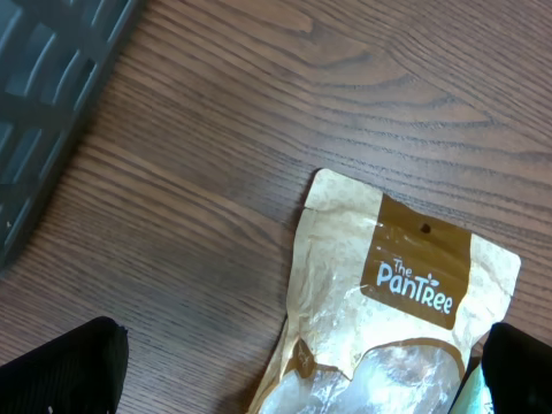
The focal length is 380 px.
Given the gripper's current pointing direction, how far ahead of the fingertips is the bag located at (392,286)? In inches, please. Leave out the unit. 4.0
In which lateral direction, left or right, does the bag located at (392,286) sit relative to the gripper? right
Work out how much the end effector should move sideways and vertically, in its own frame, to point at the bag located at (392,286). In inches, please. right by 2.1, down by 2.5
